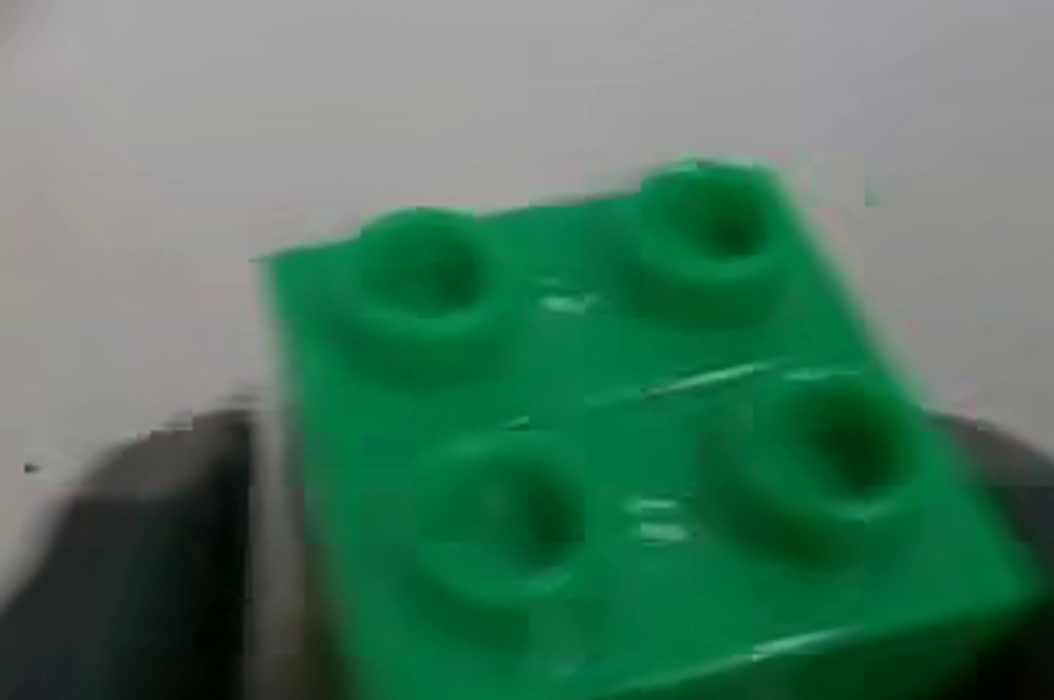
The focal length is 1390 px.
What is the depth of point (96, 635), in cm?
7.2
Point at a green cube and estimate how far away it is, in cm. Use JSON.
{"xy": [646, 540], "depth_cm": 6.9}
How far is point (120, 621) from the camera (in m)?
0.074
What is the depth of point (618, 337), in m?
0.078
